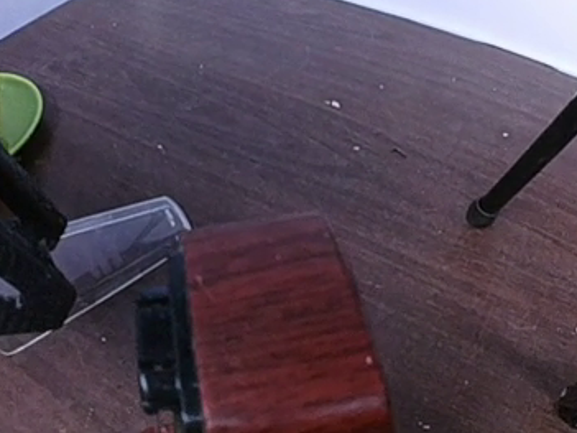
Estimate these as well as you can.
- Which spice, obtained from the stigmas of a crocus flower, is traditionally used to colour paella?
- Saffron
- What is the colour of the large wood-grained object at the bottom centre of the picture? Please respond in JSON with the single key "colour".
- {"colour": "reddish brown"}
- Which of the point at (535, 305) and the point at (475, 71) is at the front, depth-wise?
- the point at (535, 305)
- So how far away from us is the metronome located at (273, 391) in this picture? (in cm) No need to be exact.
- 7cm
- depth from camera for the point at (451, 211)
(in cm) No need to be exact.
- 36cm
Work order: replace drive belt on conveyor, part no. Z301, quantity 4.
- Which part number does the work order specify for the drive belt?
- Z301
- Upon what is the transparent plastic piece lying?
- On the dark wood-grained surface
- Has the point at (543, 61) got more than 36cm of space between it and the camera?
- yes
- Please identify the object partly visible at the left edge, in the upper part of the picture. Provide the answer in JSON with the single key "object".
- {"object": "green dish"}
